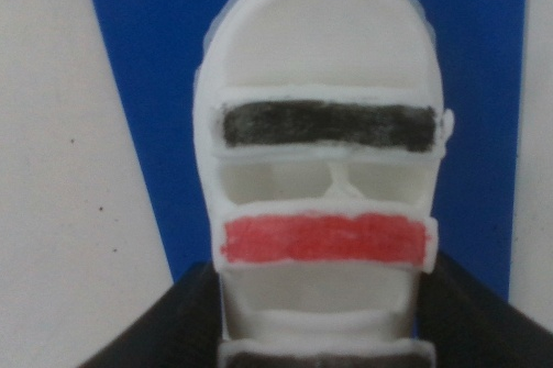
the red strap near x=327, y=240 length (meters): 0.04
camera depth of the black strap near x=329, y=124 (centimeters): 9
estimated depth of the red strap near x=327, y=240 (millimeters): 89
